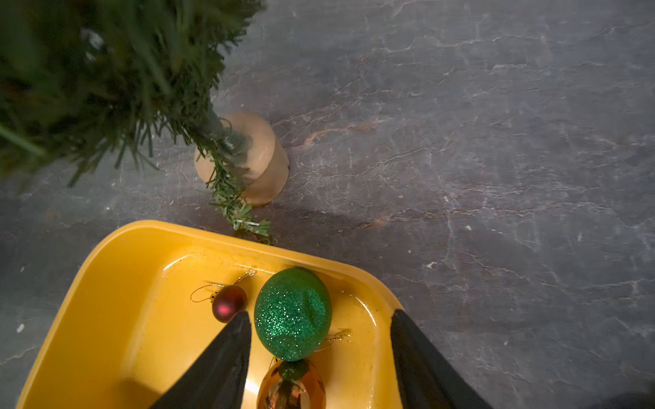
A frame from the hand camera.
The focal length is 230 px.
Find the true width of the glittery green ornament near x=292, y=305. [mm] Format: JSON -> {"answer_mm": 53}
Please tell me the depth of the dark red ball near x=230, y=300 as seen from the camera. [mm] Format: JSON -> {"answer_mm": 188}
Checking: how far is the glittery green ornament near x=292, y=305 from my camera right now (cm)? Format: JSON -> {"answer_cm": 15.1}
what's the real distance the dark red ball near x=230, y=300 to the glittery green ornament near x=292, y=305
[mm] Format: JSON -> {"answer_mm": 68}
